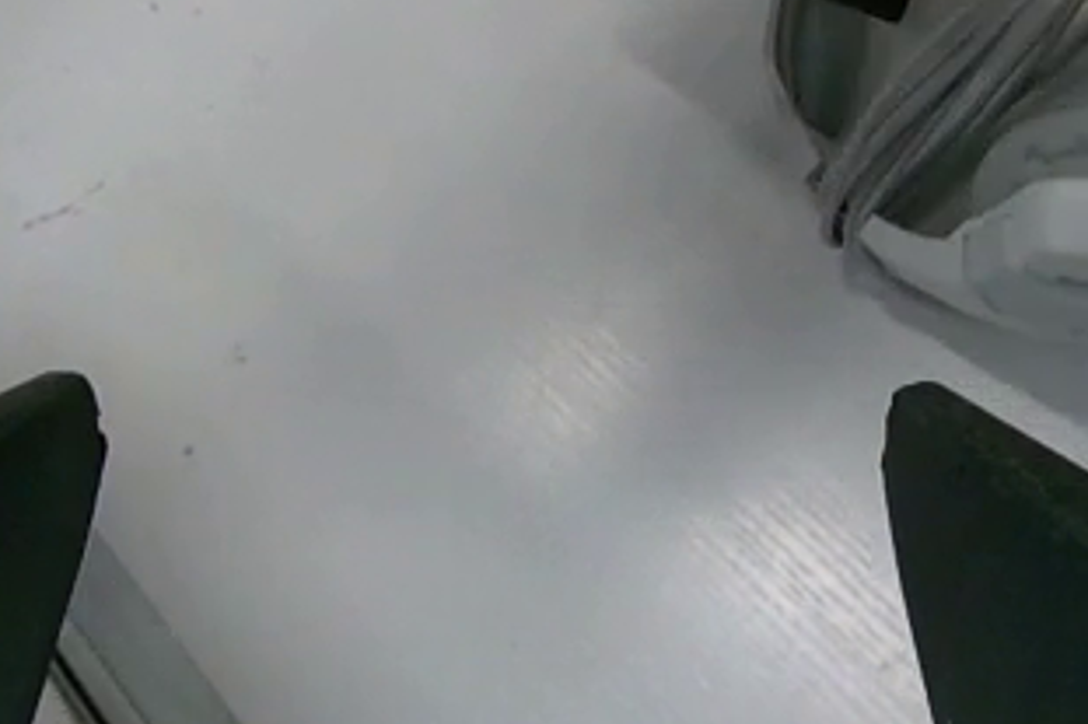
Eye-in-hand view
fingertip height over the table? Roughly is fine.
29 centimeters
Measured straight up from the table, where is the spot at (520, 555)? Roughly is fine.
0 centimeters
